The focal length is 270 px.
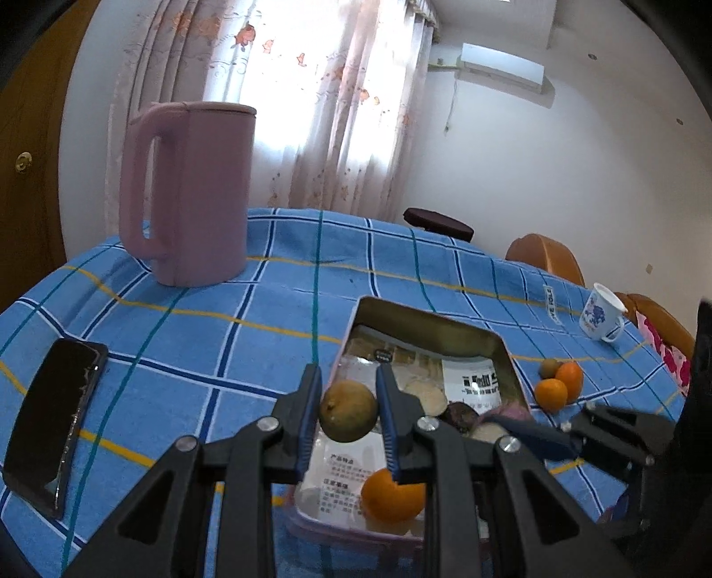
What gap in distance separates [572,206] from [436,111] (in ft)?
5.18

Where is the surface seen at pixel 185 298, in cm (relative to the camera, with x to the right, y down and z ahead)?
(-17.8, -0.6, 26.0)

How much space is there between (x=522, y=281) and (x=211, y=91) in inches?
41.88

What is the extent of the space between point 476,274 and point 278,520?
1.469 ft

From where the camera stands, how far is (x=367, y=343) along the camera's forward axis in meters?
0.26

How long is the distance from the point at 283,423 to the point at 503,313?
40.8 centimetres

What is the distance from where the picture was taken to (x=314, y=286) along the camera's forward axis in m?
0.34

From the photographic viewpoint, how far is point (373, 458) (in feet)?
0.52

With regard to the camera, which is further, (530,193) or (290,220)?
(530,193)

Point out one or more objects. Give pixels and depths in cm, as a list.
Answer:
- greenish-yellow citrus fruit [348, 411]: 9.9 cm
- checked blue tablecloth [187, 337]: 21.1 cm

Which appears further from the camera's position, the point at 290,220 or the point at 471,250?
the point at 471,250

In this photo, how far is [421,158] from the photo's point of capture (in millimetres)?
2296

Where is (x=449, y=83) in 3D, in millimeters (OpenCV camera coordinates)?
(974, -2120, 1827)

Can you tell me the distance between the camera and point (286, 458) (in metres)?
0.07

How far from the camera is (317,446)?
6.21 inches

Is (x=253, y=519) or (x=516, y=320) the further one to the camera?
(x=516, y=320)

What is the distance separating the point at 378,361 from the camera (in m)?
0.24

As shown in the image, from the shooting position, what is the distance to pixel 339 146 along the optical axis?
137.2 cm
